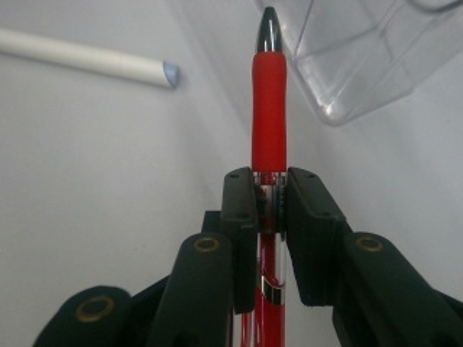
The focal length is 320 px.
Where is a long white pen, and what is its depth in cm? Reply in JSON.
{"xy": [106, 61], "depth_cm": 16.2}
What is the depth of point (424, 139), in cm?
17.1
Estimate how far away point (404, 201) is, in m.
0.16
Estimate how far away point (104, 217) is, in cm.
15.6
